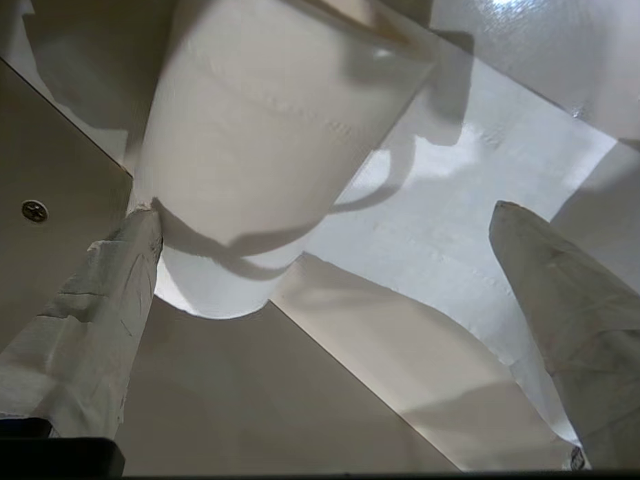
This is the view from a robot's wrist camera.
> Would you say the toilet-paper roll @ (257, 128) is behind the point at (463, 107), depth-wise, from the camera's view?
No
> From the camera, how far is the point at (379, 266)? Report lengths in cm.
Close to 19.9 cm.
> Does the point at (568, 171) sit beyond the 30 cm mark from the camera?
No
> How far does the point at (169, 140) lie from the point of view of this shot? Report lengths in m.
It's about 0.115 m away.
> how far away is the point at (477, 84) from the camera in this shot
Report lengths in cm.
14.3 cm or so.
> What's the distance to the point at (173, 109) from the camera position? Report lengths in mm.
Approximately 111 mm.
